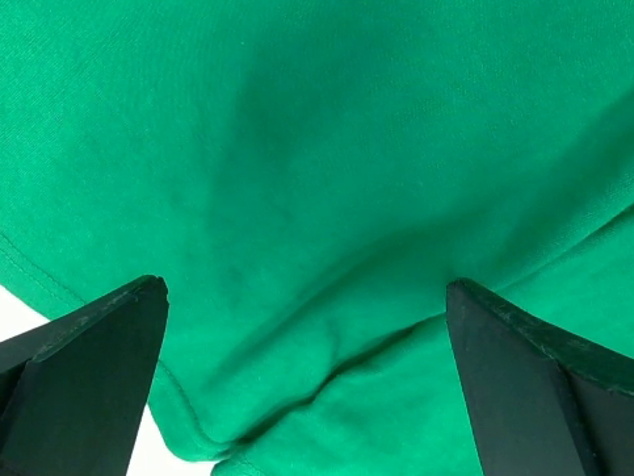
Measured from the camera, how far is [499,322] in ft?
0.337

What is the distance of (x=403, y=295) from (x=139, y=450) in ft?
0.546

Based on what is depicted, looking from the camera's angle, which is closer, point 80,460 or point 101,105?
point 80,460

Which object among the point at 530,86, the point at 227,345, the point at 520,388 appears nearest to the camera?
the point at 520,388

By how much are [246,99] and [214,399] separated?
0.130m

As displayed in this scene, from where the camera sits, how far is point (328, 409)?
20.8 centimetres

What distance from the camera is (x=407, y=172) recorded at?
6.19 inches

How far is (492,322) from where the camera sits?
0.351 ft

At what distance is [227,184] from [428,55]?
0.247 feet

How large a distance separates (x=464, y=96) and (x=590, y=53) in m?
0.033

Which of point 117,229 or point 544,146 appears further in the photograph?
point 117,229

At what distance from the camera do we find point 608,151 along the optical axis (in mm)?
140

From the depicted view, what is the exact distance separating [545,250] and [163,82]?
12.7 centimetres

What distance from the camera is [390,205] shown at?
164mm

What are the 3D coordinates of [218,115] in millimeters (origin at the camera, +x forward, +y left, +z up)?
(158, 30, 38)

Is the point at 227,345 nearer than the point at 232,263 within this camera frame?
No

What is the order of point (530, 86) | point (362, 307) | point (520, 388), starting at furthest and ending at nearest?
point (362, 307) > point (530, 86) > point (520, 388)

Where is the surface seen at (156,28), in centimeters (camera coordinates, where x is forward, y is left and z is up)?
(14.6, 4.6, 6.0)

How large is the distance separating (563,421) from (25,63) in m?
0.172

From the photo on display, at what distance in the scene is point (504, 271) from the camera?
0.164 metres

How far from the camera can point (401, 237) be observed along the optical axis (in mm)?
169

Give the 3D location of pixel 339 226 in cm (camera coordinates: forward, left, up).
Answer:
(17.1, -0.7, 0.4)

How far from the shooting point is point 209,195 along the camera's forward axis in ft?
0.569
